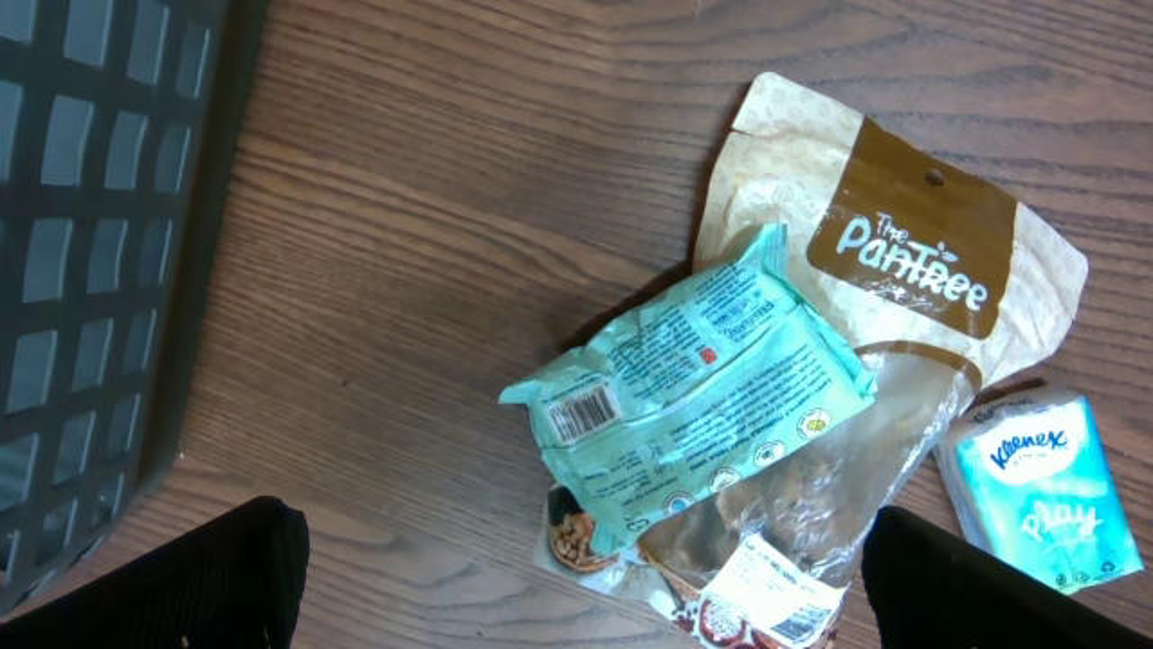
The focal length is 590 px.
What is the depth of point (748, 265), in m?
0.204
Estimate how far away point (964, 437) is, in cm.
22.5
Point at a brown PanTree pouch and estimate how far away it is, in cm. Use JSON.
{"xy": [939, 273], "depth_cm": 20.5}
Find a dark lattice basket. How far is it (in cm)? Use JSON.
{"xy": [127, 71], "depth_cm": 18.3}
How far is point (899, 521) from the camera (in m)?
0.087
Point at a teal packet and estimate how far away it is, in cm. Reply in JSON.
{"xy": [717, 375], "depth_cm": 21.4}
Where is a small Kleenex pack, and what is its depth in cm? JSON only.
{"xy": [1018, 451], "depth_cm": 22.1}
